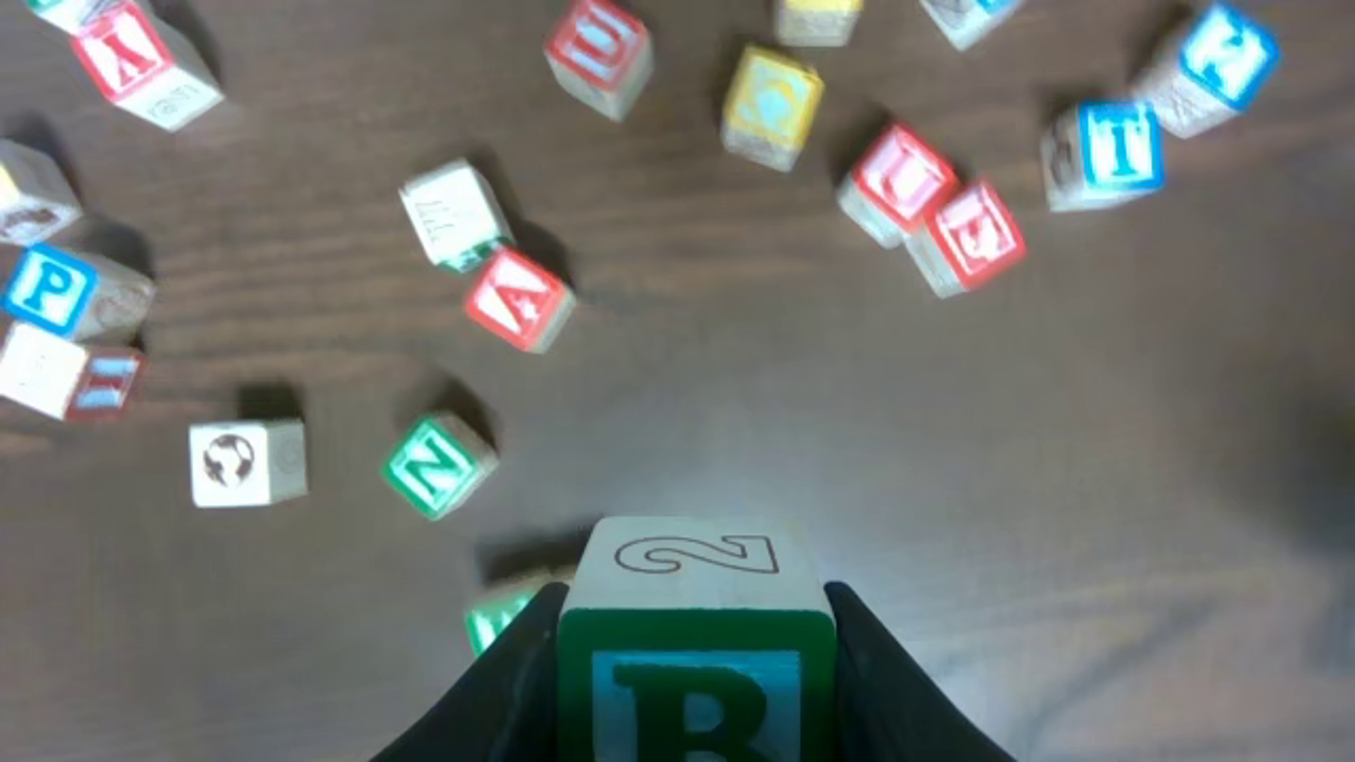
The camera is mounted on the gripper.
Which way should I push the green-faced block at [699, 631] to get it closer to the white block at [246, 454]: left or right, from the camera's view?
=> left
Which piece, right or left, would the yellow block at [778, 85] land in if the picture were sliced top to bottom at a point between the red-lettered cube at [519, 303] and the yellow block at [778, 85]?
=> right
If the aim is to nudge the yellow block at [778, 85] so it ends up further from the white block at [246, 454], should the gripper contact the yellow block at [778, 85] on its right or left side from the camera's perspective?
=> left
A rope from the camera is just long enough to reach the red-lettered cube at [519, 303]. Would it reach the green-faced block at [699, 631] too?
=> yes
